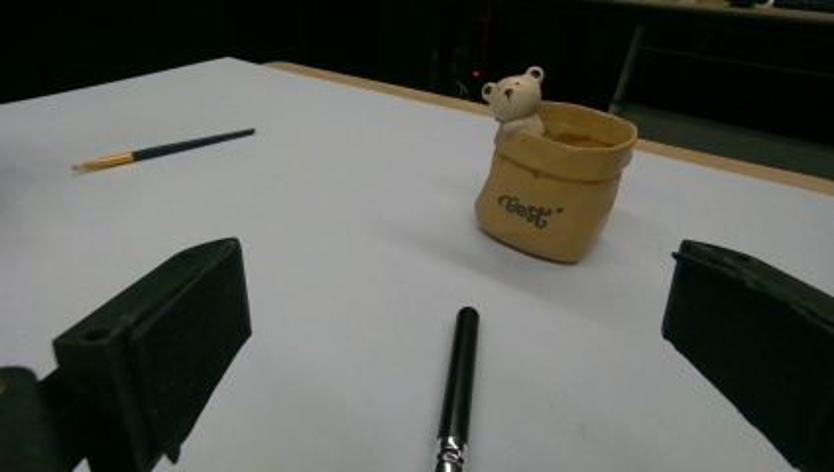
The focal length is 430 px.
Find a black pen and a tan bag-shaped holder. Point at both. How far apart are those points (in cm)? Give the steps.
Black pen: at (457, 380), depth ≈ 17.8 cm
Tan bag-shaped holder: at (555, 181), depth ≈ 23.1 cm
Offset across the image ≈ 10.7 cm
Depth offset = 23.1 - 17.8 = 5.3 cm
Straight-line distance = sqrt(offset across the image^2 + depth offset^2) = sqrt(10.7^2 + 5.3^2) = 11.9 cm
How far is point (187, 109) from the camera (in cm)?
47.7
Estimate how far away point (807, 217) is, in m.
0.322
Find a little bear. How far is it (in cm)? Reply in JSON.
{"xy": [512, 101], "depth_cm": 22.7}
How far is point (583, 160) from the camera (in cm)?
22.1
